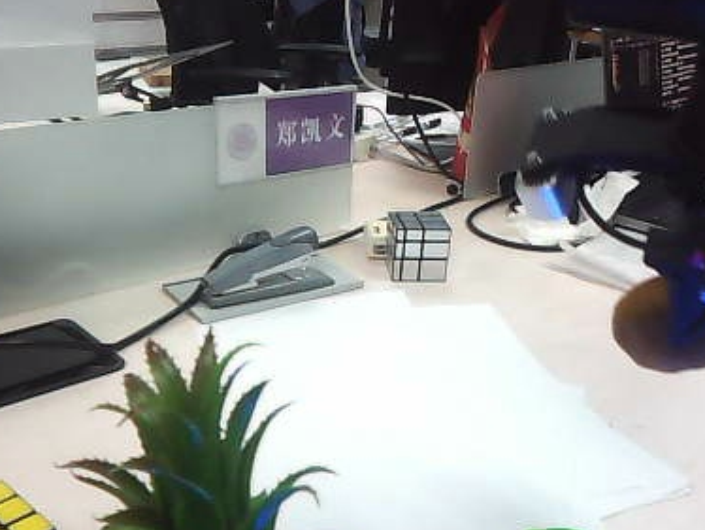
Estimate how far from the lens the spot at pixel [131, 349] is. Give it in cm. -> Depth: 72.6 centimeters.
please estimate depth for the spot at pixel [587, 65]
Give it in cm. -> Maybe 123.3 centimeters.
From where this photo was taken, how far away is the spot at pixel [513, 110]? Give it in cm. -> It's about 117.7 centimeters away.
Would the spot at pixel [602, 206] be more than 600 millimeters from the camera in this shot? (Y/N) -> Y
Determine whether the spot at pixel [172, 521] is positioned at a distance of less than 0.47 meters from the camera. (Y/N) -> Y
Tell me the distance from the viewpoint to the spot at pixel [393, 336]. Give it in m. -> It's 0.771 meters away.
